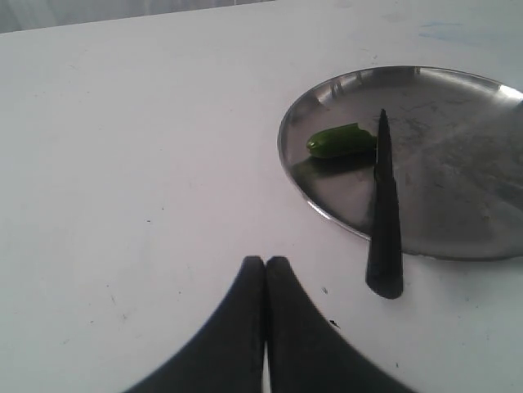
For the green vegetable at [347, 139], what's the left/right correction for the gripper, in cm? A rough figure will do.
7 centimetres right.

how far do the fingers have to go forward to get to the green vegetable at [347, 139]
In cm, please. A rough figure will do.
23 centimetres from the fingertips.

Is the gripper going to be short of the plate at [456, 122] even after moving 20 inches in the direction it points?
No.

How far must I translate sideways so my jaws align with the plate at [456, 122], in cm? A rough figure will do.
Maybe 18 centimetres right.

